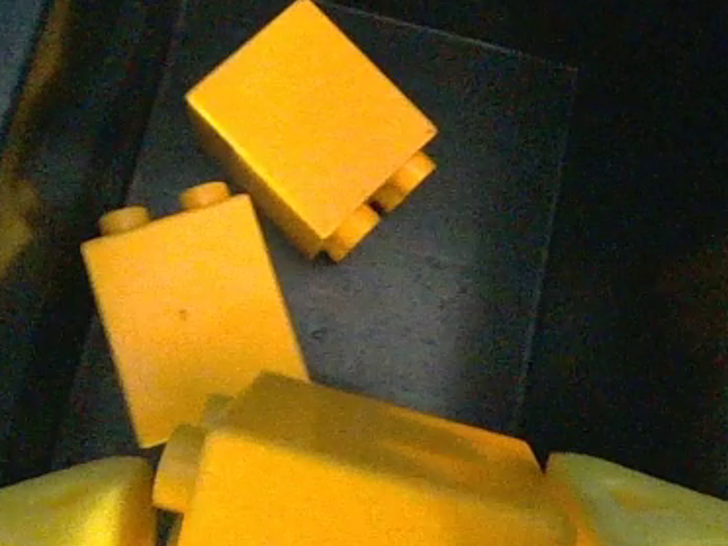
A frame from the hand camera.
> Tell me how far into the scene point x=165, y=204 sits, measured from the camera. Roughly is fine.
17 cm.
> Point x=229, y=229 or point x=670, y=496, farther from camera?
Point x=229, y=229.
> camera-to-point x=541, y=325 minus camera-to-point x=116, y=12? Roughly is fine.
5 cm.
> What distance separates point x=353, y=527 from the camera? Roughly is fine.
8 cm.
